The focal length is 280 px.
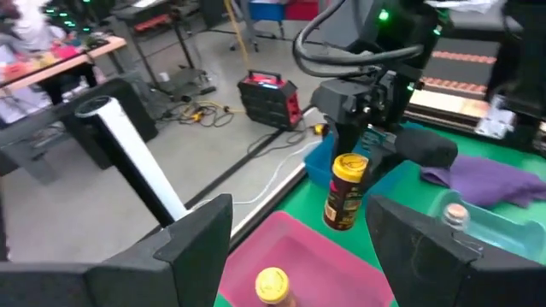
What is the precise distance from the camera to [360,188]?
1.137 feet

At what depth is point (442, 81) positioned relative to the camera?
244.1 cm

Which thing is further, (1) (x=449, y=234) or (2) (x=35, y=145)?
(2) (x=35, y=145)

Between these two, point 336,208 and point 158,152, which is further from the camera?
point 158,152

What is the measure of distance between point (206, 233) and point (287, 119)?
2210mm

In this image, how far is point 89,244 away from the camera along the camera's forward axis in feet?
6.17

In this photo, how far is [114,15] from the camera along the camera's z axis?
289.0cm

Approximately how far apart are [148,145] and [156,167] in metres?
1.38

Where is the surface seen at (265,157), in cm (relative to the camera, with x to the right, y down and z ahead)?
(-6.0, 3.4, 216.4)

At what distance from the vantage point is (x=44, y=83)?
8.972 feet

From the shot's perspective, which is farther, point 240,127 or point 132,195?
point 240,127

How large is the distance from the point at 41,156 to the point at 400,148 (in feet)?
11.25

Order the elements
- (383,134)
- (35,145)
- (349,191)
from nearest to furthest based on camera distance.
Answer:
(383,134)
(349,191)
(35,145)

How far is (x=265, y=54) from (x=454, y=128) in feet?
11.42

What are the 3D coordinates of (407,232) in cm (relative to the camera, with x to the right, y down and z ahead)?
(3.8, 2.2, 7.6)

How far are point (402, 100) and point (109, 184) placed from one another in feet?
8.45

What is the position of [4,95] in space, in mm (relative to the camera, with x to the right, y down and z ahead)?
(-2036, -440, 2101)

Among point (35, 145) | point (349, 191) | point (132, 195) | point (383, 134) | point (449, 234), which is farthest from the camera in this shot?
point (35, 145)

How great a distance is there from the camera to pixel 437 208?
50.7 centimetres

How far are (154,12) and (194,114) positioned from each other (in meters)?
1.15

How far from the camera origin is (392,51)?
0.872 feet

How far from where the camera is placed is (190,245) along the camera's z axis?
0.07m

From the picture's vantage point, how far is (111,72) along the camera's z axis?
3290 mm
